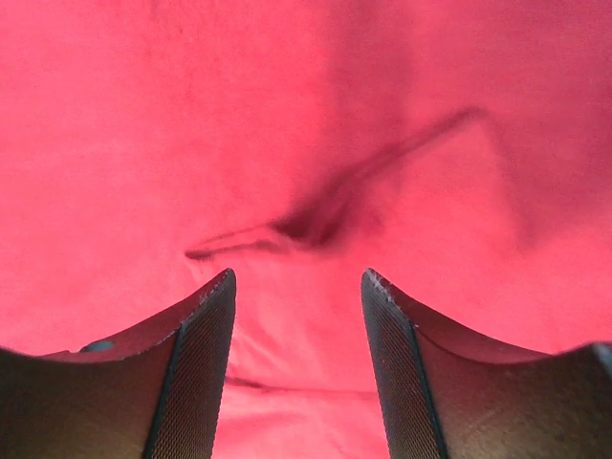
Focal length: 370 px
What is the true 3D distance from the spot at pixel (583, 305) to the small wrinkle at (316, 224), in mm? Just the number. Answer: 150
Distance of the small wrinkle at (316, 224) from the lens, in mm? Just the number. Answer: 200
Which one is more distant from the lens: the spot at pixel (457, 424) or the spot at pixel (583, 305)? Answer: spot at pixel (583, 305)
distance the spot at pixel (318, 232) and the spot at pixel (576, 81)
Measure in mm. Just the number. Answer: 131
